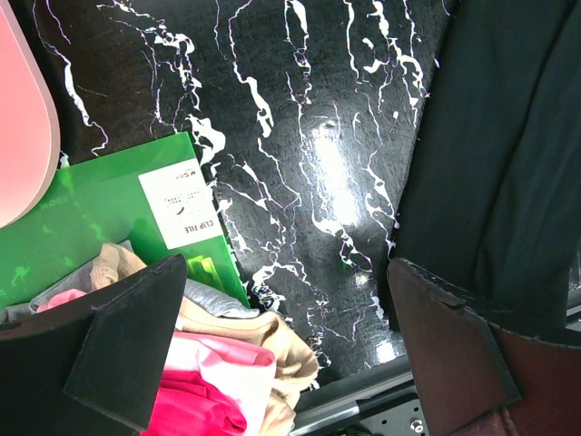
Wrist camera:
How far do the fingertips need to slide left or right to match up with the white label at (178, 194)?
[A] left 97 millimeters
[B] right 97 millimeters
[A]
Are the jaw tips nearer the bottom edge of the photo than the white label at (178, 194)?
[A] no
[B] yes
[B]
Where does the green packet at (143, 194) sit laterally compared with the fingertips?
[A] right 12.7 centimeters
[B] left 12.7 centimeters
[B]
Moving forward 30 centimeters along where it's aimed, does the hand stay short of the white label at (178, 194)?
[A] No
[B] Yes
[A]
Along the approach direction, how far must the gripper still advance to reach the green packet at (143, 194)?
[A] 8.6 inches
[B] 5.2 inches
[B]
